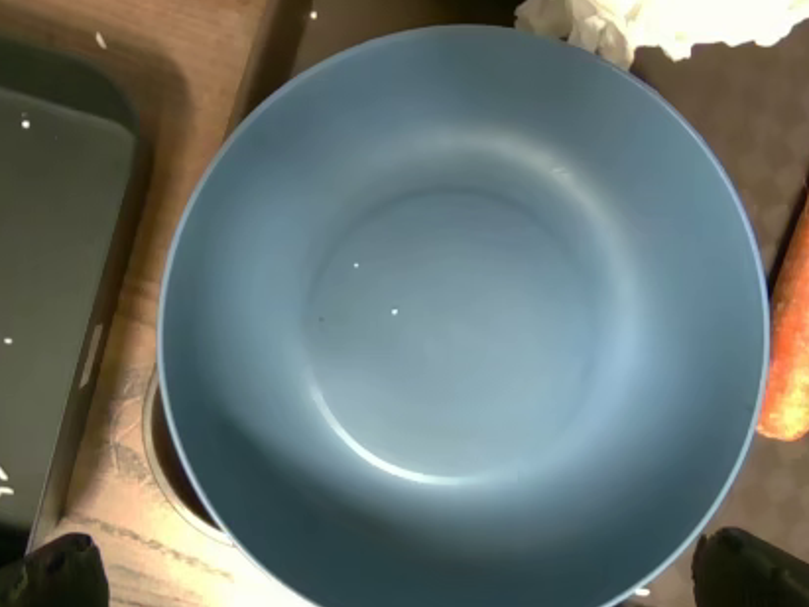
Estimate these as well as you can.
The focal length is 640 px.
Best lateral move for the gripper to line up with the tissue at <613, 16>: right.
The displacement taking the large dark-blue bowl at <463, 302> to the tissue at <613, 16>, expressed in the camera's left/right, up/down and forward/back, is 5.3 cm to the right, 10.4 cm up and 1.8 cm back.
